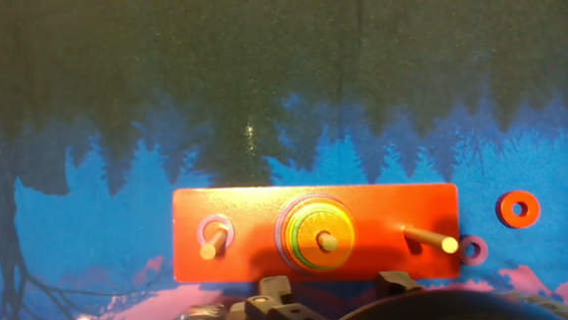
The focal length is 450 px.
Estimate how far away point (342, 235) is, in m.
0.251
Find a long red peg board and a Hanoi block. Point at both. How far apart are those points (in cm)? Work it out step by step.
Long red peg board: at (378, 216), depth ~ 28.7 cm
Hanoi block: at (517, 210), depth ~ 29.6 cm
Gap across the image ~ 9.3 cm
Depth gap = 29.6 - 28.7 = 0.9 cm
Distance = sqrt(gap across the image**2 + depth gap**2) = sqrt(9.3**2 + 0.9**2) = 9.3 cm
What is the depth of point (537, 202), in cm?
29.0
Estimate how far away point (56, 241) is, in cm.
29.7
